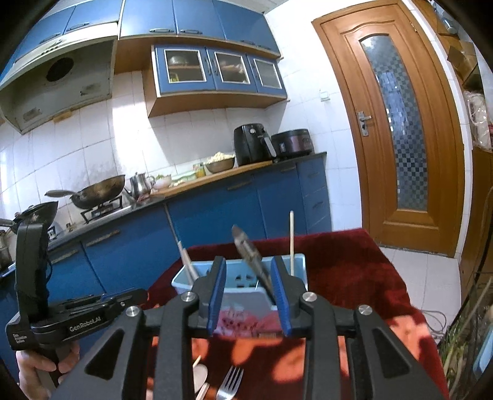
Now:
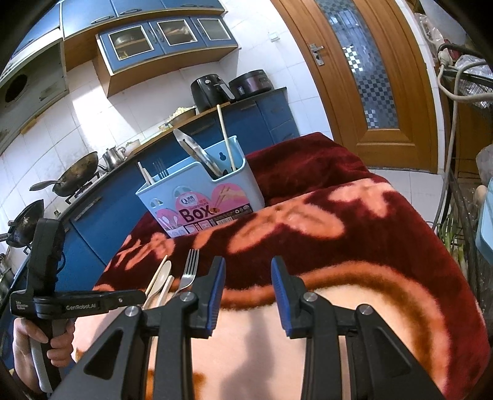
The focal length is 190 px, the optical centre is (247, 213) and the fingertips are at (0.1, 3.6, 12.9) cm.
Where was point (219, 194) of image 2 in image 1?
[271, 317]
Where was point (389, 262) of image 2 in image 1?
out of view
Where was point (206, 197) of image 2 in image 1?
[257, 318]
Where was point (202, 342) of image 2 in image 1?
out of view
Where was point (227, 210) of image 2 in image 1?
[275, 330]
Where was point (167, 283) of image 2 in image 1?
[202, 390]
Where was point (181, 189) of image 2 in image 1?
[232, 304]
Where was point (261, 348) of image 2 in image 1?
out of view
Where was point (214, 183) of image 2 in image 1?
[271, 311]
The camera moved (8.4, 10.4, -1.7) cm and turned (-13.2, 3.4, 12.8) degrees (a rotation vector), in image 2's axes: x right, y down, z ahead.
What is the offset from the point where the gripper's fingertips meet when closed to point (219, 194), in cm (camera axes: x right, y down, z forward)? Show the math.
Same point in image 1: (271, 317)
Lens distortion: too large to triangulate
Estimated depth ~ 26.9 cm
Right of the camera = (x - centre x) * depth / focal length = (219 - 247) * 26.9 / 190 = -4.0 cm
Down from the camera = (y - centre y) * depth / focal length = (194 - 213) * 26.9 / 190 = -2.7 cm
From the fingertips = (right, down, depth) - fingertips = (-4.0, -2.7, 26.9) - (0.1, 3.6, 12.9) = (-4.1, -6.3, 14.0) cm
Is that point where the fingertips would close? no
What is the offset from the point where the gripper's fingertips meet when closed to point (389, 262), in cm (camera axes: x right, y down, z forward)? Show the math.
Same point in image 1: out of view, so can't triangulate
Estimated depth ~ 12.1 cm
Right of the camera ~ 11.9 cm
Down from the camera ~ 4.1 cm
From the fingertips = (right, down, depth) - fingertips = (11.9, 4.1, 12.1) - (0.1, 3.6, 12.9) = (11.8, 0.5, -0.8) cm
Is that point where the fingertips would close? no
